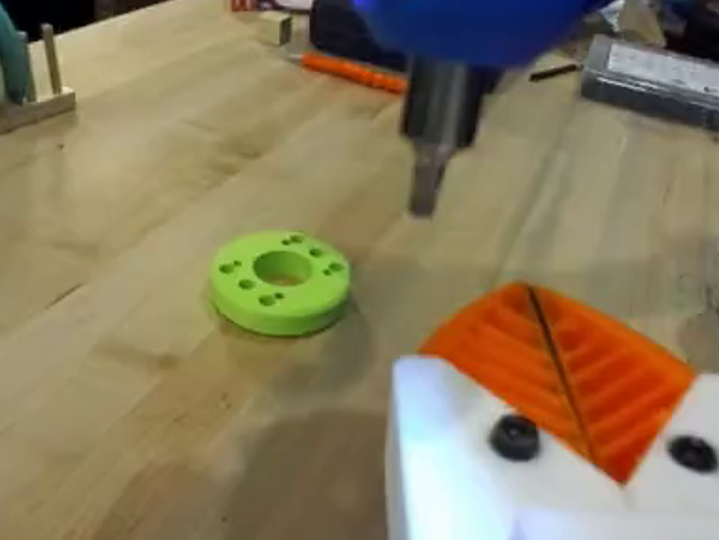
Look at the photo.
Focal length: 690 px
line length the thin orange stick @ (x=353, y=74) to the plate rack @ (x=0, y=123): 35.7 centimeters
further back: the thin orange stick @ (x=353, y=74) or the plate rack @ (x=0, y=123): The thin orange stick
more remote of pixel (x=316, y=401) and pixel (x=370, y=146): Pixel (x=370, y=146)
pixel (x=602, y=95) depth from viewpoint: 83.6 centimeters
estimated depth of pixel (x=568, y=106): 78.3 centimeters
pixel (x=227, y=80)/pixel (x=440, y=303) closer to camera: Pixel (x=440, y=303)
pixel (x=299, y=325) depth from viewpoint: 40.5 centimeters
